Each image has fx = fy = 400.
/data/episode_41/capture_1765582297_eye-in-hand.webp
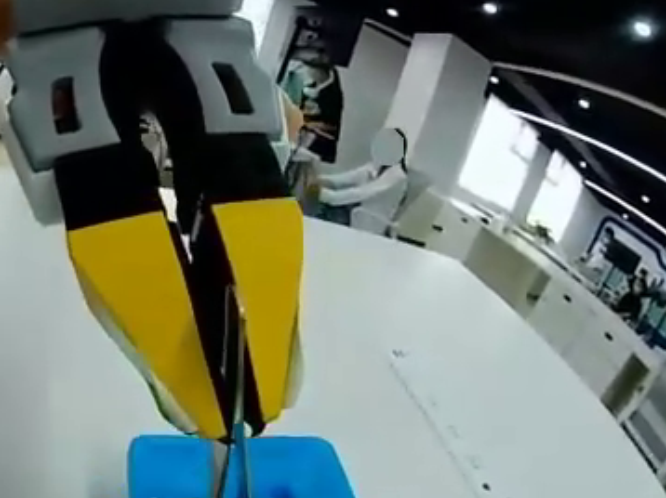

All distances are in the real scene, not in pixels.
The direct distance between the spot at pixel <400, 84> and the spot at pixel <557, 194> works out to 114 in.
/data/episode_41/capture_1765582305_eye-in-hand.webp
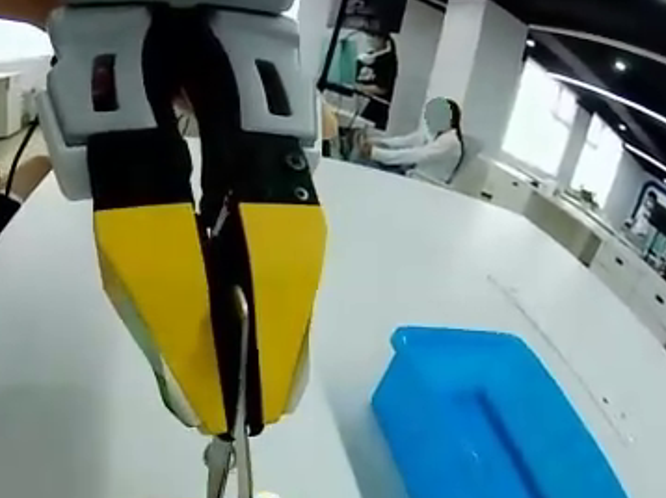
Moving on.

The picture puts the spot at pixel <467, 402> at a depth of 10 in.
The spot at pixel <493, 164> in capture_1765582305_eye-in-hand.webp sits 142 in from the camera.
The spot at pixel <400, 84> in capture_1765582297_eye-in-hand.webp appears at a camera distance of 176 in.
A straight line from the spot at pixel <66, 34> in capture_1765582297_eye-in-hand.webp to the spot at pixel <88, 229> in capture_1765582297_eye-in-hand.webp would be 3 in long.
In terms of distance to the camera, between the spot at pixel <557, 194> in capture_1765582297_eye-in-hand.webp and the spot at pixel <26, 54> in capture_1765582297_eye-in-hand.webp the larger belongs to the spot at pixel <557, 194> in capture_1765582297_eye-in-hand.webp.
